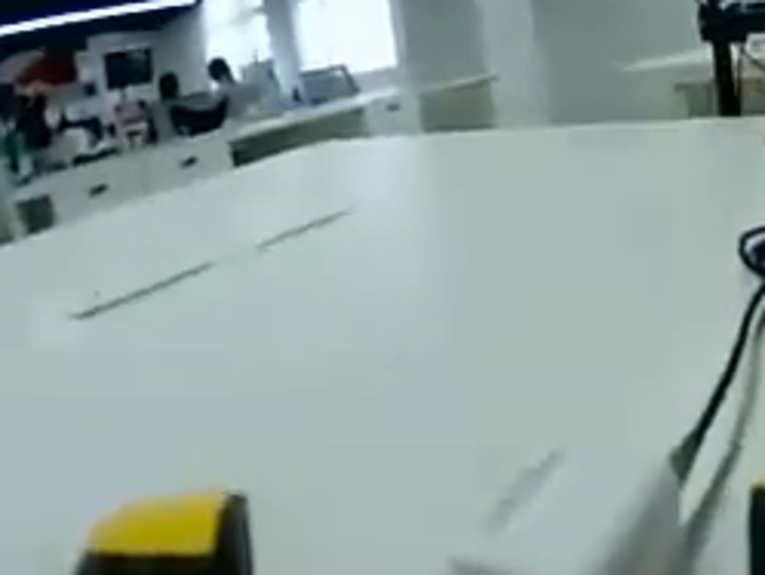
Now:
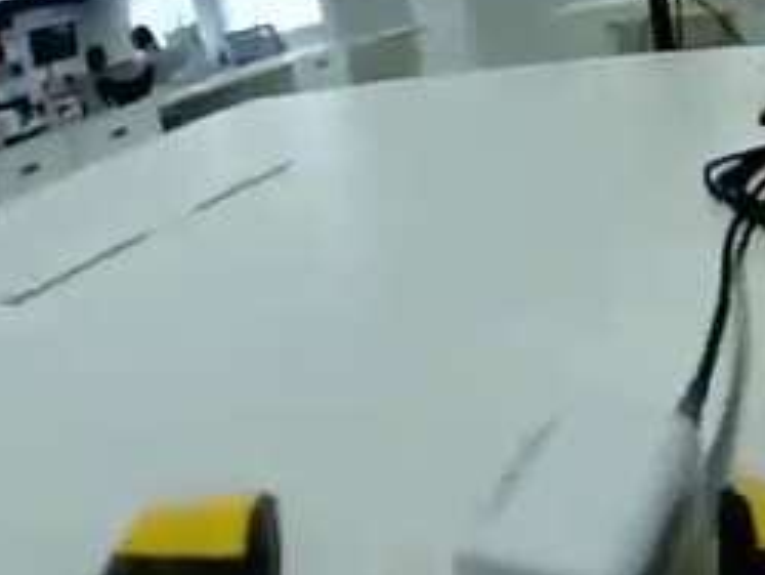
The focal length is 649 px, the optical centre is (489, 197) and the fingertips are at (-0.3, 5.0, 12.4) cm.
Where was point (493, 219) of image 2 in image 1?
[532, 279]
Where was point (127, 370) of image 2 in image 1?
[173, 393]
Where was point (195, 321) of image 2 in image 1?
[242, 353]
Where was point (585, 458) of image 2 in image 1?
[579, 484]
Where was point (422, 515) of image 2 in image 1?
[424, 536]
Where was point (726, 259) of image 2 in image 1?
[745, 325]
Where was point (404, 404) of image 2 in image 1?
[422, 439]
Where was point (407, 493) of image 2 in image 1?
[415, 515]
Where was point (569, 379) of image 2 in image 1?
[580, 425]
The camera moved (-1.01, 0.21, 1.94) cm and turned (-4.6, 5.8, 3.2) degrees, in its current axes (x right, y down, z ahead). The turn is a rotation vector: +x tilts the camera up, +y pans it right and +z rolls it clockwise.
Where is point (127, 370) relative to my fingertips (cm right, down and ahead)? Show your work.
In image 1: (173, 393)
Lens distortion: too large to triangulate
Depth by eye ≈ 25.5 cm
Right of the camera ≈ -16.5 cm
Down from the camera ≈ 7.9 cm
Offset = (right, down, depth) − fingertips = (-16.5, 7.9, 25.5) − (-0.3, 5.0, 12.4) = (-16.2, 2.9, 13.1) cm
Between the fingers? no
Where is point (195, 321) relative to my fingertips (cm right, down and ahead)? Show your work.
In image 1: (242, 353)
Lens distortion: too large to triangulate
Depth by eye ≈ 29.7 cm
Right of the camera ≈ -14.8 cm
Down from the camera ≈ 6.2 cm
Offset = (right, down, depth) − fingertips = (-14.8, 6.2, 29.7) − (-0.3, 5.0, 12.4) = (-14.5, 1.2, 17.3) cm
Between the fingers? no
